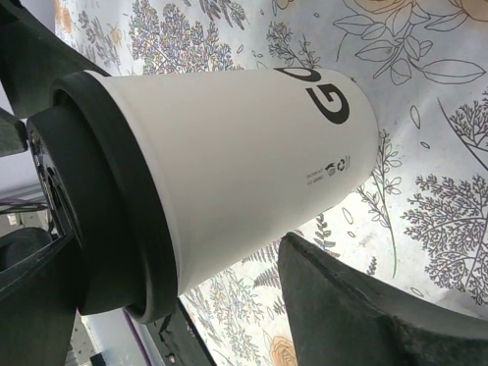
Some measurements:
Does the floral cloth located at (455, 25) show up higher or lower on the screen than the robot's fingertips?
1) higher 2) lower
1
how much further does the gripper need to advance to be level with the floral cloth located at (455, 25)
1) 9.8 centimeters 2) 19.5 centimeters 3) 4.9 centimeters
3
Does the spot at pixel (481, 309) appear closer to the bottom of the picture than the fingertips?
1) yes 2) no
1
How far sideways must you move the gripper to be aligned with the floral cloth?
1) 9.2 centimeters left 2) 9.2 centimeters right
2
